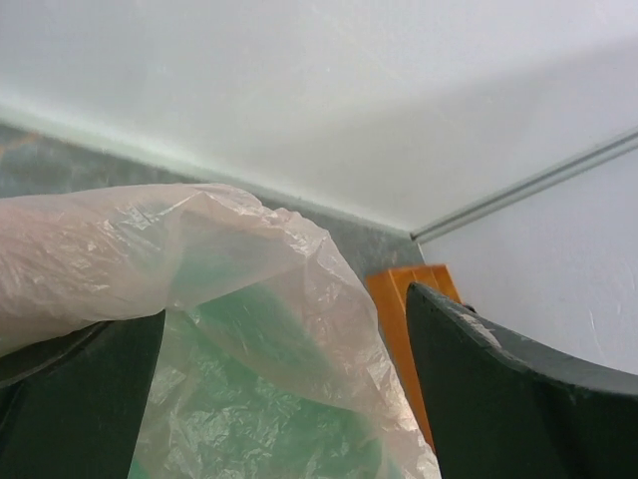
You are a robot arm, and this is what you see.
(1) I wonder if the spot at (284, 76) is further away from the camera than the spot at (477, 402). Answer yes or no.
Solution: yes
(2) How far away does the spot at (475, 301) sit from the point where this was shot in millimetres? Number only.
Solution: 922
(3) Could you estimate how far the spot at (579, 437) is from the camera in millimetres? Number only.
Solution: 63
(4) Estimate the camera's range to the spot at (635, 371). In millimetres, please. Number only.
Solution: 749
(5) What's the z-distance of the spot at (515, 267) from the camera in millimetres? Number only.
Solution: 883
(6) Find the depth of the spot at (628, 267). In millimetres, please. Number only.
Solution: 774
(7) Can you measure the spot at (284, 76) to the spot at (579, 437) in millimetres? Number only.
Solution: 442
